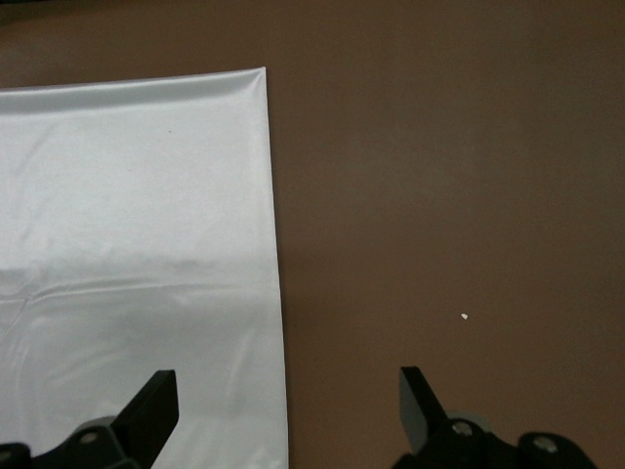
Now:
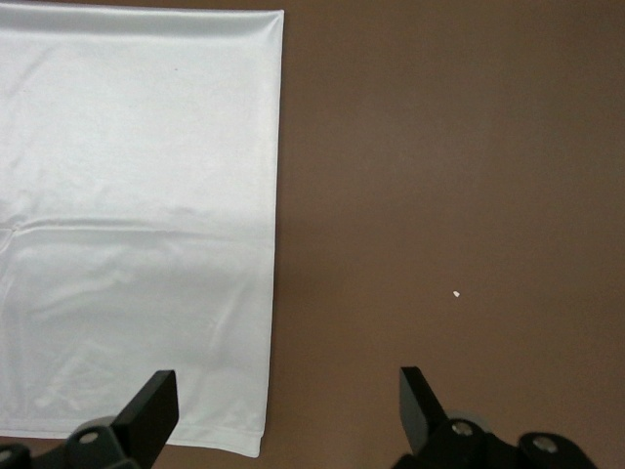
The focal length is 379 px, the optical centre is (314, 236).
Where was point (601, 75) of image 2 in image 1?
[571, 92]
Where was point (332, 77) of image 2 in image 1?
[317, 122]
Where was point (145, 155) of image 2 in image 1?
[148, 215]
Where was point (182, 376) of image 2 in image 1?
[201, 428]
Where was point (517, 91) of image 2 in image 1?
[494, 115]
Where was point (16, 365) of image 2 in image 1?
[34, 436]
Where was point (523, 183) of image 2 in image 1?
[514, 200]
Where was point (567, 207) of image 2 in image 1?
[560, 219]
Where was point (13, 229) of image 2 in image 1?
[25, 298]
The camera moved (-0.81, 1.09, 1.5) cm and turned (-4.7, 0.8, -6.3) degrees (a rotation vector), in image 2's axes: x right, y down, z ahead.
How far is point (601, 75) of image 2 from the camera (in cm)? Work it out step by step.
Match in image 1: (571, 92)
Lens distortion: small
With the camera's turn undone = (571, 92) rotated by (4.7, -0.8, 6.3) degrees = (588, 87)
Disparity in x = 588 - 601 = -13 px
Pixels from centre = 588 - 314 = 274 px
Depth = (focal length · move right - pixels from centre · move ahead) / disparity = (379 · (-0.81) - 274 · 1.5) / (-13) = (-306.99 - 411) / (-13) = -717.99 / (-13) = 55.2 cm
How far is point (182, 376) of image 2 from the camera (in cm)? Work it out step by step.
Match in image 1: (201, 428)
Lens distortion: small
With the camera's turn undone = (201, 428) rotated by (4.7, -0.8, 6.3) degrees = (181, 378)
Disparity in y = 378 - 376 = 2 px, too small to triangulate
Depth ≈ 63.6 cm
